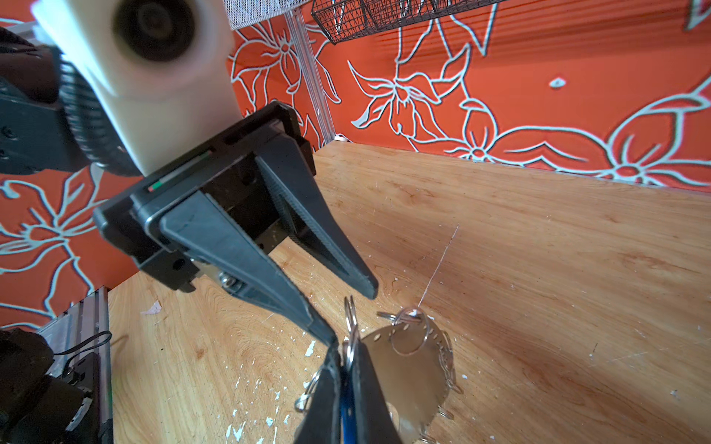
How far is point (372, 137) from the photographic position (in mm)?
774

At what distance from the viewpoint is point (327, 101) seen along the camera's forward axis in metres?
0.835

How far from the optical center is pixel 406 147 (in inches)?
27.72

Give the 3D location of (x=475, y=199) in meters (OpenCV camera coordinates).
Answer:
(0.234, -0.026, 0.453)

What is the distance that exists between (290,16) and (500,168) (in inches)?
26.66

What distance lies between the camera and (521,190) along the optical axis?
0.438 metres

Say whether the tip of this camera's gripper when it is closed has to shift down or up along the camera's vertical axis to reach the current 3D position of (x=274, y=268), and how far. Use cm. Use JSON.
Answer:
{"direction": "up", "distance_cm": 3.0}

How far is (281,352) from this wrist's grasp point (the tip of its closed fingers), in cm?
28.4

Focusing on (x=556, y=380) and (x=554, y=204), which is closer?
(x=556, y=380)

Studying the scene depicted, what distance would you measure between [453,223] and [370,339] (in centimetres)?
35.1

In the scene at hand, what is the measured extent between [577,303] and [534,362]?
0.290 feet

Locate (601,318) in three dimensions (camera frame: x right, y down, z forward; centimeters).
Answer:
(27.1, 10.3, 26.4)

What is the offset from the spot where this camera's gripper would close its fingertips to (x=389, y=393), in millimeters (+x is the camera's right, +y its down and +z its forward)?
(23, 35, 32)

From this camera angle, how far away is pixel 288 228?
6.11 inches

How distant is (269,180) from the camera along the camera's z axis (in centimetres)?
12.7

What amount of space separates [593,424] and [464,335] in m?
0.112

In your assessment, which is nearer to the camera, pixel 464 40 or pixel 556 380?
pixel 556 380

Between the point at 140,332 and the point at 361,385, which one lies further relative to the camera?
the point at 140,332

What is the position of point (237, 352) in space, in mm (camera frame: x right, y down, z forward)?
(-155, 183, 353)

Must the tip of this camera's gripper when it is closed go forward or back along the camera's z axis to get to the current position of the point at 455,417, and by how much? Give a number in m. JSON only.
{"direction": "forward", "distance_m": 0.142}

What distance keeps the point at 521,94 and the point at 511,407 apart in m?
0.462

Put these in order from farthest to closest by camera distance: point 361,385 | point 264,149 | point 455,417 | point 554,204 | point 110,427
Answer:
point 554,204, point 110,427, point 455,417, point 264,149, point 361,385

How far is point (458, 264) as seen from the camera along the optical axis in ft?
1.187

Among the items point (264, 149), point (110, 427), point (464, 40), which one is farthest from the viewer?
point (464, 40)

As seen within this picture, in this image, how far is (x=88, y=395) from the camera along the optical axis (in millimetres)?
357

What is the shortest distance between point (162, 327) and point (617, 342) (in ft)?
2.024

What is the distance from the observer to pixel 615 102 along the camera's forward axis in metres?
0.375
